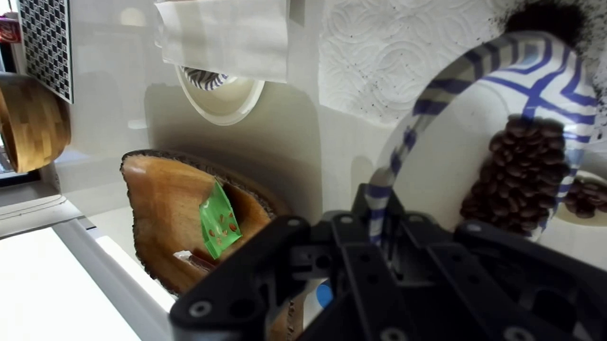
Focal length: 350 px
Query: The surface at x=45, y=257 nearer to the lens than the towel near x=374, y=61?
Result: No.
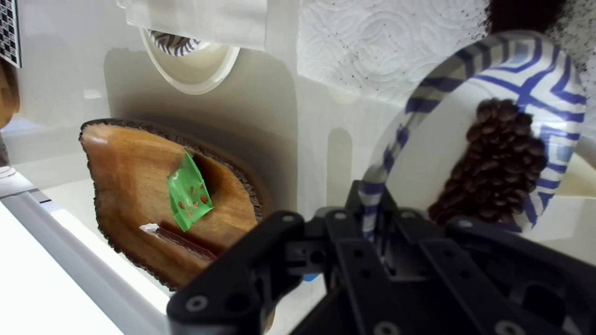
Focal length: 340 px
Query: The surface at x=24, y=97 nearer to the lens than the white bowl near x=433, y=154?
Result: No.
